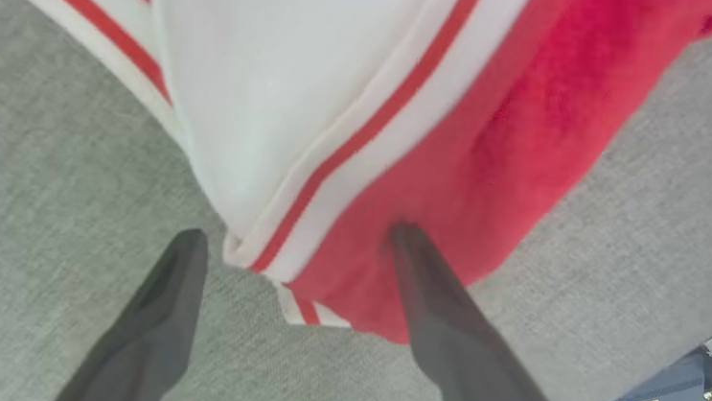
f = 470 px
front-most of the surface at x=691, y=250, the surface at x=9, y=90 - The surface at x=9, y=90
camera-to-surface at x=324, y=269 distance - 4.5 inches
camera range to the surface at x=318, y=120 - 4.0 inches
